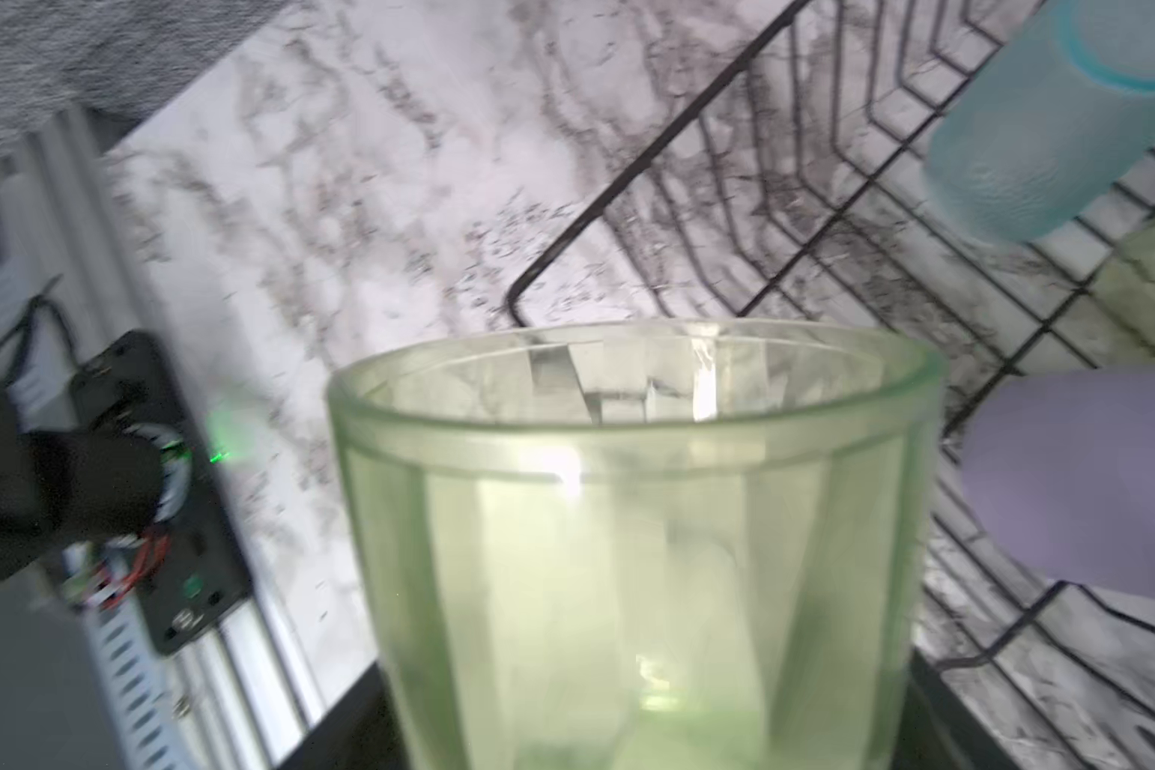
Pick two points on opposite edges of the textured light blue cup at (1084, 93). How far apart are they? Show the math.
Actual size ≈ 6.2 cm
Edge pixels: (1021, 29), (1143, 153)
Size in the image = √((1143 − 1021)² + (153 − 29)²) = 174 px
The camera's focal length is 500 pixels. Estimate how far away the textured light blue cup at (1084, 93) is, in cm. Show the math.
Distance = focal length × actual size ÷ size in the image = 500 × 6.2 ÷ 174 = 17.8 cm
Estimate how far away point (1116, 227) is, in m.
0.271
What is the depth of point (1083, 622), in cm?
24.3
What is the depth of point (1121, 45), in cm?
16.7
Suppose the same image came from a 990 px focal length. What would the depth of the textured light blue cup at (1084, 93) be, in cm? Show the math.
Distance = focal length × actual size ÷ size in the image = 990 × 6.2 ÷ 174 = 35.3 cm
